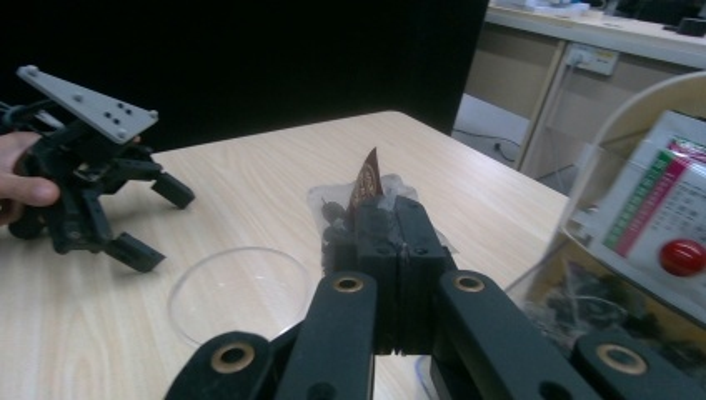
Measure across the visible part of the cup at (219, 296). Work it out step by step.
Real span ≈ 11.0 cm
Endpoints: (169, 301), (308, 288)
Span in pixels = √((308 − 169)² + (301 − 288)²) = 140 px
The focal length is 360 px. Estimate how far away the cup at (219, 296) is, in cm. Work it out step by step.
Depth = focal length × real span / span in pixels = 360 × 11.0 / 140 = 28.3 cm
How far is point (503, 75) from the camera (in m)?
1.611
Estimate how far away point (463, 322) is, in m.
0.061
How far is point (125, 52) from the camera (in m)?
0.680
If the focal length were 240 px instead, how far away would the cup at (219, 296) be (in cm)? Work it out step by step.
Depth = focal length × real span / span in pixels = 240 × 11.0 / 140 = 18.9 cm
